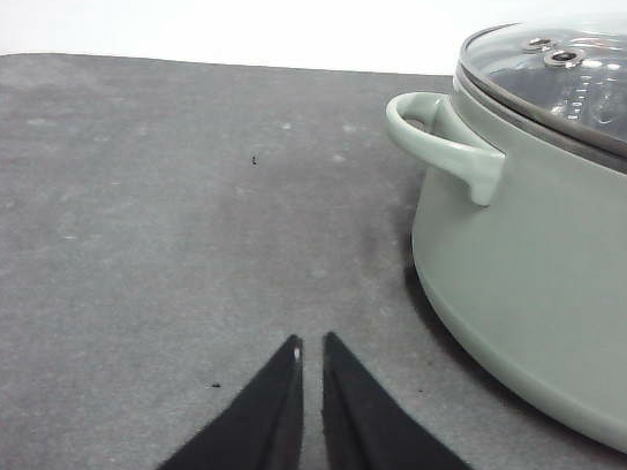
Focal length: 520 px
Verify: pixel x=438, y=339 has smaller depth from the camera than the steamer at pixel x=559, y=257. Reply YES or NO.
NO
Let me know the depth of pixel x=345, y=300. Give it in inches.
12.5 inches
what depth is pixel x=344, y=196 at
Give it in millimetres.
423 millimetres
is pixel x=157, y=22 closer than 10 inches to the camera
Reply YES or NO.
NO
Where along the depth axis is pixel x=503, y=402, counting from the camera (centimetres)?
25.9 centimetres
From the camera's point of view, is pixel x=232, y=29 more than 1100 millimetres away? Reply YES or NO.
NO
